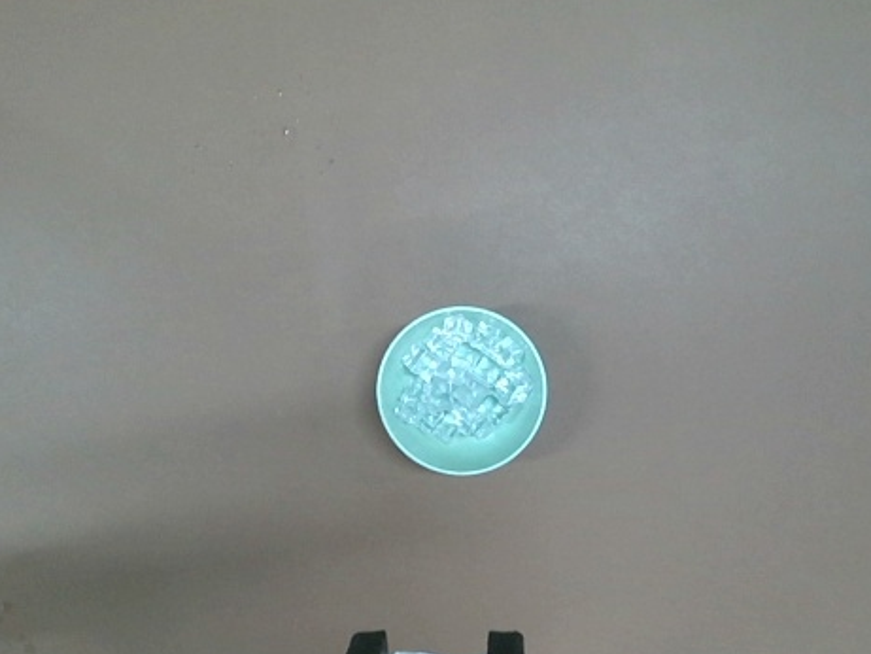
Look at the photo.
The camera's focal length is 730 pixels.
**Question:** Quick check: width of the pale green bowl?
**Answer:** I'd put it at 5.4 inches.

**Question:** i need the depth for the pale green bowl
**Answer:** The depth is 23.6 inches.

